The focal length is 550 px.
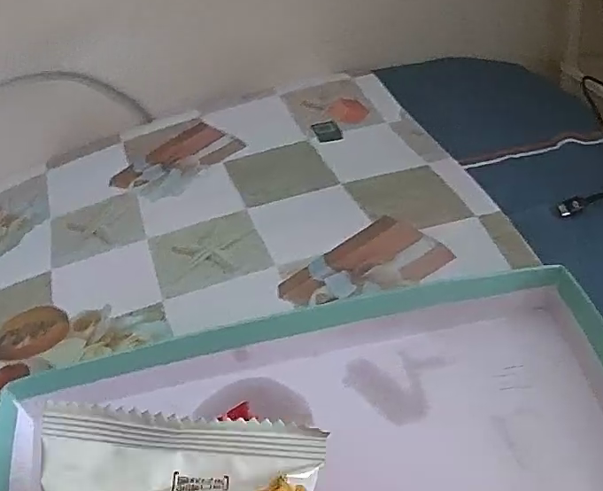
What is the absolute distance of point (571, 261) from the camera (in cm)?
31.0

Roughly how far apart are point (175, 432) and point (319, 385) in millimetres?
146

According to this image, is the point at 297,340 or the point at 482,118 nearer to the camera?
the point at 297,340

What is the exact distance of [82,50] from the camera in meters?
0.40

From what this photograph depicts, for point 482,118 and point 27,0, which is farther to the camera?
point 482,118

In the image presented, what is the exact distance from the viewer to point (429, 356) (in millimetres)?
258

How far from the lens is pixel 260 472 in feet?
0.35

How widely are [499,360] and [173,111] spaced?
0.34 meters

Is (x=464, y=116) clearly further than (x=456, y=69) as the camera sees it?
No

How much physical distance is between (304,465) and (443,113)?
38.3 centimetres

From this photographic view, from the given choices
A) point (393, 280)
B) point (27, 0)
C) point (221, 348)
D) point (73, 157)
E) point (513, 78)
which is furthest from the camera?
point (513, 78)

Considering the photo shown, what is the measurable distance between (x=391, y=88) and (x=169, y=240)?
254 millimetres

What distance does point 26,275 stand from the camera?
0.33 meters

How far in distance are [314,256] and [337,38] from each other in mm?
262

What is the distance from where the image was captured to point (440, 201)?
346 millimetres

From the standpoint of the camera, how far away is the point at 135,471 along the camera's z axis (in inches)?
3.97

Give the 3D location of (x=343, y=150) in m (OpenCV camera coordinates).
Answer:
(0.032, -0.070, 0.397)

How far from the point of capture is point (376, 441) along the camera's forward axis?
0.741ft

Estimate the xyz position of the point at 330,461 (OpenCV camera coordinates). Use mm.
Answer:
(15, 90, 220)

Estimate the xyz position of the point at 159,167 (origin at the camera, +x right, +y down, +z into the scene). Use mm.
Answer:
(-102, -61, 401)

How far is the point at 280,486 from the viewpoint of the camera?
105mm

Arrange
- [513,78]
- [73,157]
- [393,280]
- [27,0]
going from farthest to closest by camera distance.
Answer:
[513,78], [73,157], [27,0], [393,280]

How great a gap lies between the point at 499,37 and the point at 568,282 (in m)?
0.37
